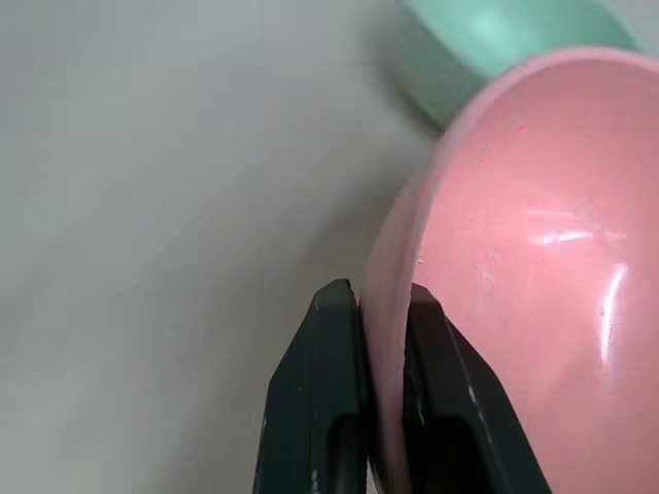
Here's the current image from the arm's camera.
Query: The spot at (375, 339) — depth?
Result: The depth is 69 mm.
Query: What's the distance from my viewpoint to the spot at (501, 224)?
Result: About 137 mm.
Query: Between the spot at (426, 184) and the spot at (617, 314), what's closest to the camera?
Result: The spot at (426, 184) is the nearer one.
Query: Compute the depth of the spot at (510, 293) in camera coordinates.
Result: The camera is 138 mm from the spot at (510, 293).
Query: How far is the spot at (510, 293) from the spot at (375, 128)?
Result: Straight line: 107 mm.
Query: Say how far the spot at (501, 224) is from the spot at (561, 243).
Result: Straight line: 27 mm.
Query: Give me the depth of the spot at (561, 243).
Result: About 145 mm.
